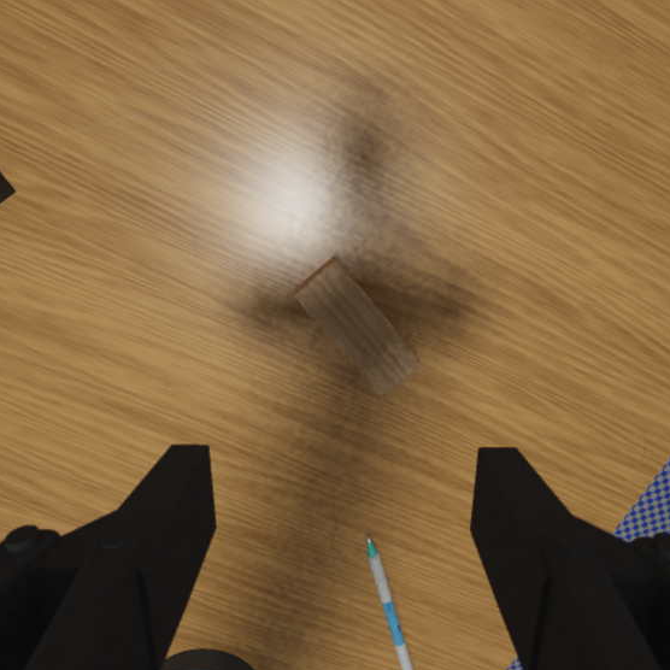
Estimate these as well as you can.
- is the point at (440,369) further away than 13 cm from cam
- Yes.
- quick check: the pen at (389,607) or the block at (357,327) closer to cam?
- The block.
